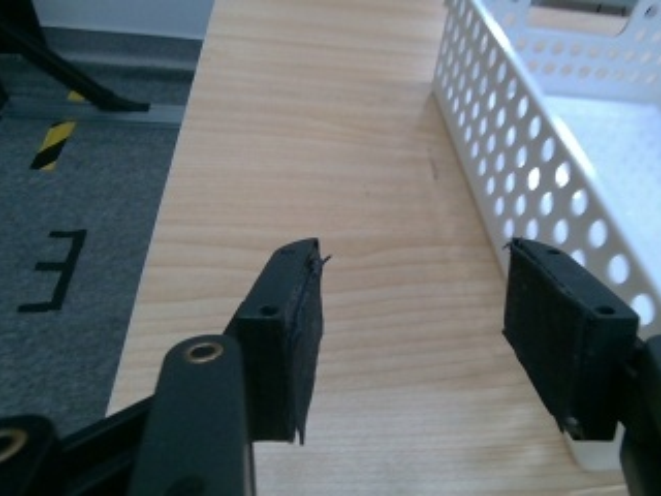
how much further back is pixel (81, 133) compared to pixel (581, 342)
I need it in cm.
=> Approx. 111.8 cm
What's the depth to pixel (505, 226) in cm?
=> Approx. 21.2 cm
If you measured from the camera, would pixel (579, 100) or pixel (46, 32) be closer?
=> Pixel (579, 100)
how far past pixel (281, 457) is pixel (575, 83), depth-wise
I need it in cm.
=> Approx. 17.3 cm
